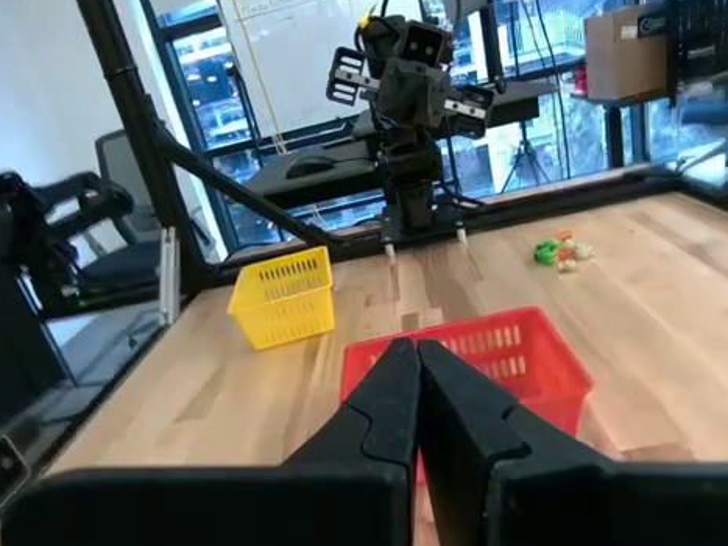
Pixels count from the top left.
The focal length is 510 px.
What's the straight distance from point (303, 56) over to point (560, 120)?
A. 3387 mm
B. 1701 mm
B.
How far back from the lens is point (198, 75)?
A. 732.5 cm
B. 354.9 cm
B.
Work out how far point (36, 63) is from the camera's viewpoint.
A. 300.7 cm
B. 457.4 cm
A.
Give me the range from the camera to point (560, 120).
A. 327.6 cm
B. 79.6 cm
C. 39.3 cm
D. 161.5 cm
A.
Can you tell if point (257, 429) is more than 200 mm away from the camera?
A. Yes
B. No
A.
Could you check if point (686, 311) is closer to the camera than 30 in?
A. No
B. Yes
B.
